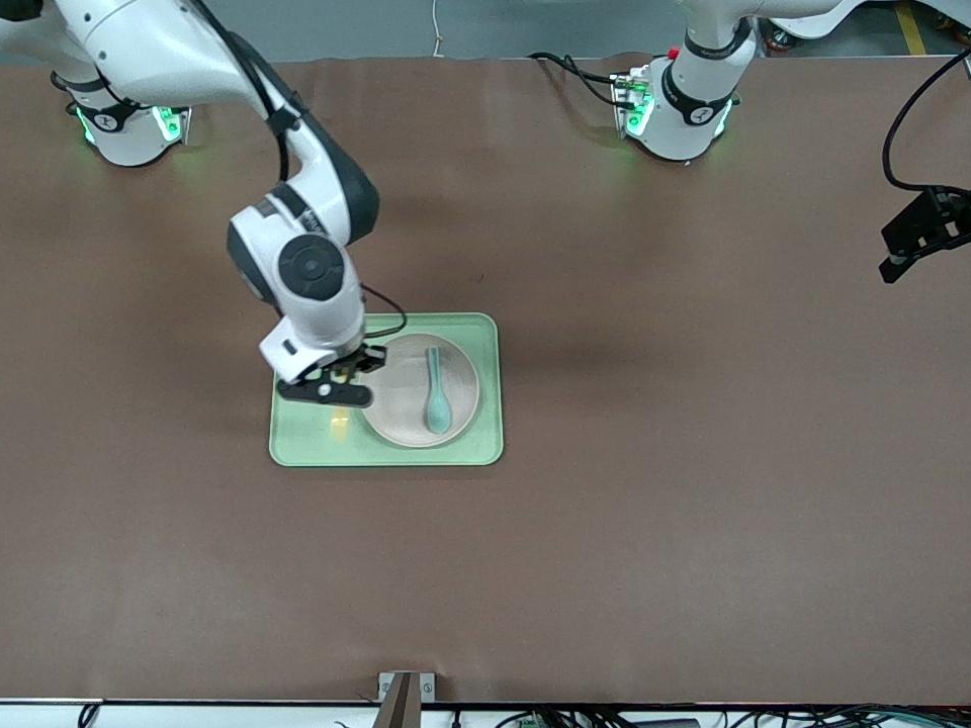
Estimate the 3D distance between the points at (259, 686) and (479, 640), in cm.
33.0
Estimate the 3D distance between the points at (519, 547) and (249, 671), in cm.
44.5
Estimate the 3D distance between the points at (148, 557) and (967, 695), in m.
1.22
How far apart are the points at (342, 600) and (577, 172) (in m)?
0.89
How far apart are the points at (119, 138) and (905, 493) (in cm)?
147.1
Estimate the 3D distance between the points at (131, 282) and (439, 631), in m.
0.81
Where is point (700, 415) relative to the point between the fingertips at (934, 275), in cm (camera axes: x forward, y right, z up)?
46.3, -1.5, -16.9
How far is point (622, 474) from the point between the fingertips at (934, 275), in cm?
53.1
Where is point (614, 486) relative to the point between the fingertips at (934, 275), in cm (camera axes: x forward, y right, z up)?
42.6, -17.0, -28.1
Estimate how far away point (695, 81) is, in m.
1.12
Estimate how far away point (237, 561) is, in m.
1.04
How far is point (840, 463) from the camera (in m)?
1.08
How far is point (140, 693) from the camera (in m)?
0.97
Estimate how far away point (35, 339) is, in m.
1.18
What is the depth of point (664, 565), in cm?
102.3
